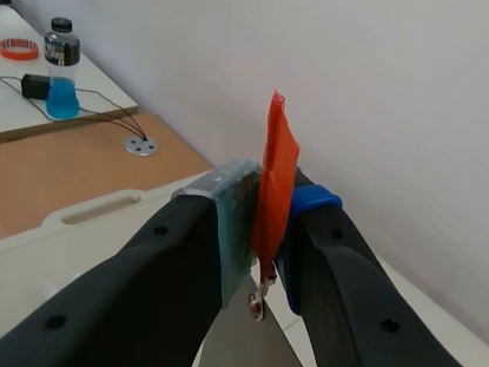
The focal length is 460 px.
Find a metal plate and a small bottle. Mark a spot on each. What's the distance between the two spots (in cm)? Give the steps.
Metal plate: at (139, 146), depth ≈ 107.4 cm
Small bottle: at (60, 44), depth ≈ 96.1 cm
Gap in the image plane ≈ 24.6 cm
Depth gap = 107.4 - 96.1 = 11.3 cm
Distance = sqrt(gap in the image plane^2 + depth gap^2) = sqrt(24.6^2 + 11.3^2) = 27.1 cm
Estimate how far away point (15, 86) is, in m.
1.104
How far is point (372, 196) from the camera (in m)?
0.824
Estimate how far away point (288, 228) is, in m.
0.107
